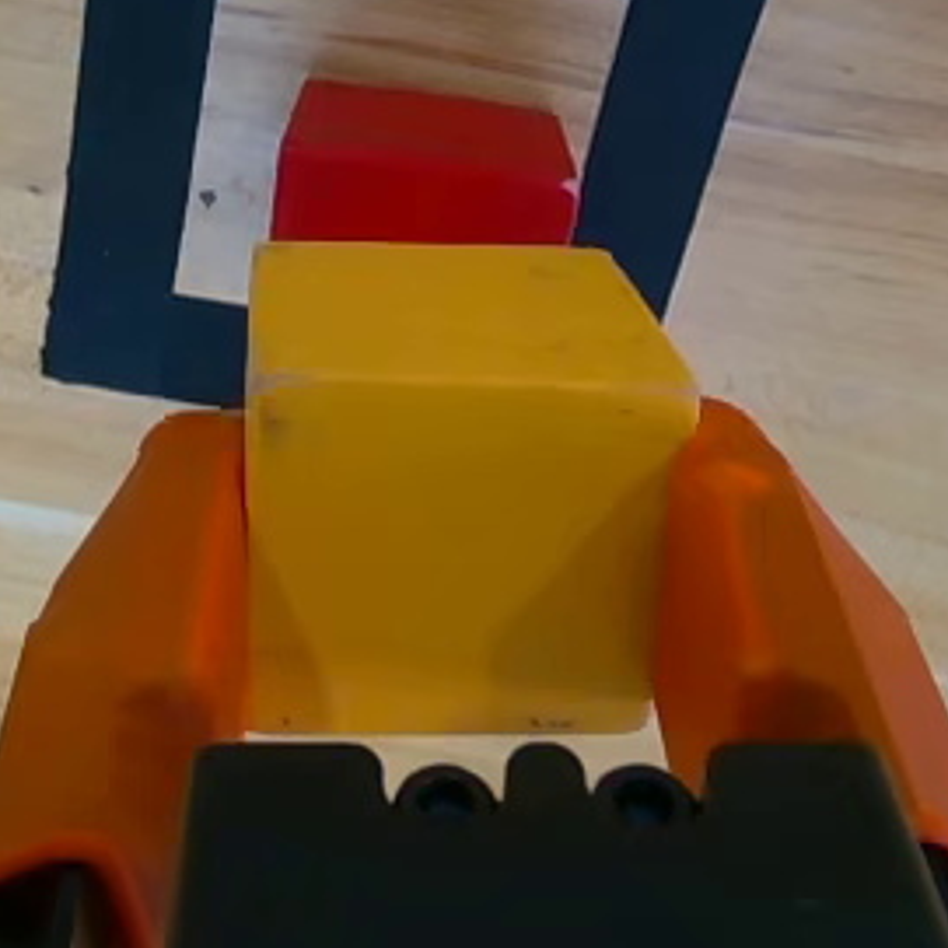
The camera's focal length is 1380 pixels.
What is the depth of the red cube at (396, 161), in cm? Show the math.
Physical size ≈ 4.2 cm
Edges: (279, 158), (577, 166)
Apparent size = sqrt((577 - 279)^2 + (166 - 158)^2) = 298 px
Depth = focal length * physical size / apparent size = 1380 * 4.2 / 298 = 19.4 cm
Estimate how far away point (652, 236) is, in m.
0.23
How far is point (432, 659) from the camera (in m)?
0.14
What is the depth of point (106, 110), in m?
0.22
